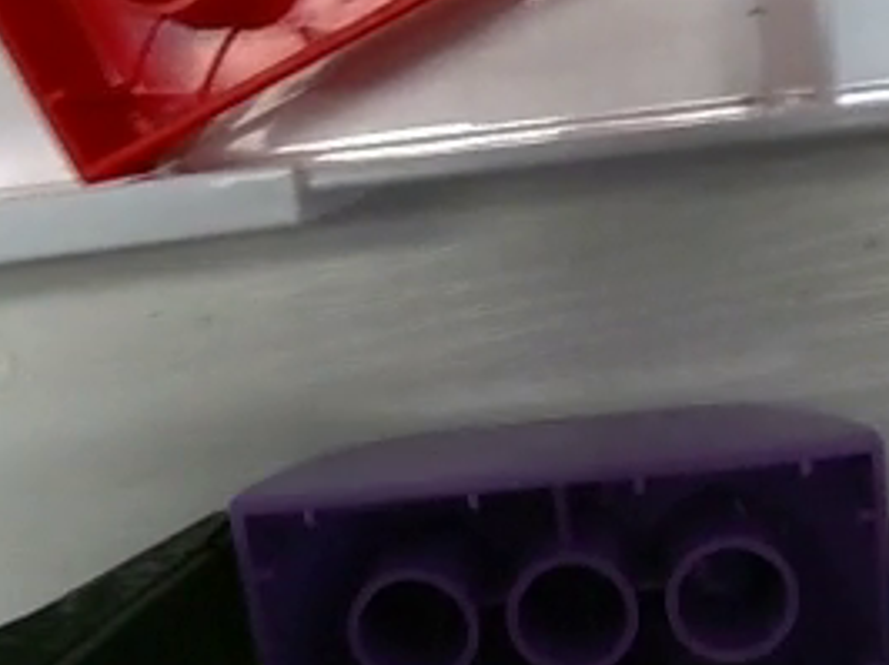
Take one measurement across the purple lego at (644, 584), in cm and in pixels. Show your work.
Physical span ≈ 6.1 cm
Endpoints: (255, 625), (887, 559)
Span in the image = √((887 − 255)² + (625 − 559)²) = 635 px
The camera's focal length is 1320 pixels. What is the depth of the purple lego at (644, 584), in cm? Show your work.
Distance from the camera = focal length × physical span ÷ span in the image = 1320 × 6.1 ÷ 635 = 12.7 cm
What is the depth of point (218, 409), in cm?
14.8
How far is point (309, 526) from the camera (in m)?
0.124
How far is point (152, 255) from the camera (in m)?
0.145
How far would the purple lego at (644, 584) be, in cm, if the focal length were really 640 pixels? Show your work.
Distance from the camera = focal length × physical span ÷ span in the image = 640 × 6.1 ÷ 635 = 6.1 cm
